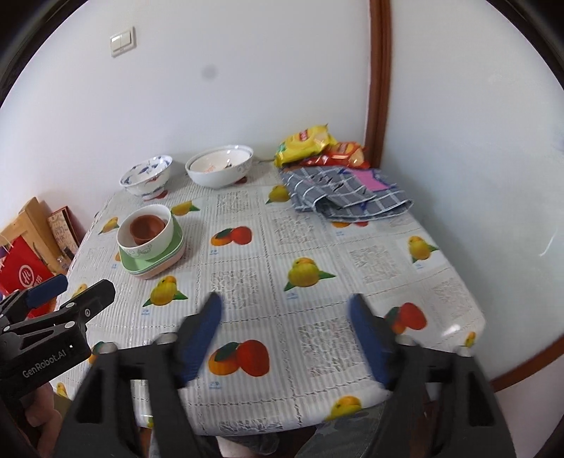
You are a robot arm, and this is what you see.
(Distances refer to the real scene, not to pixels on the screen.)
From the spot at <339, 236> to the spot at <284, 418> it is 0.330 m.
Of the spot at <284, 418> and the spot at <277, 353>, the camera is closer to the spot at <284, 418>.
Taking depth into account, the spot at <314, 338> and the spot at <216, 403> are 0.161 m apart.
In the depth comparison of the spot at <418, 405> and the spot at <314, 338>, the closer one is the spot at <418, 405>.
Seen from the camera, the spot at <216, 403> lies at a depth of 0.206 m.
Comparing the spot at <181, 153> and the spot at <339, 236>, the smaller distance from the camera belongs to the spot at <339, 236>.
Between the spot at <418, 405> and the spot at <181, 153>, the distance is 0.771 m.
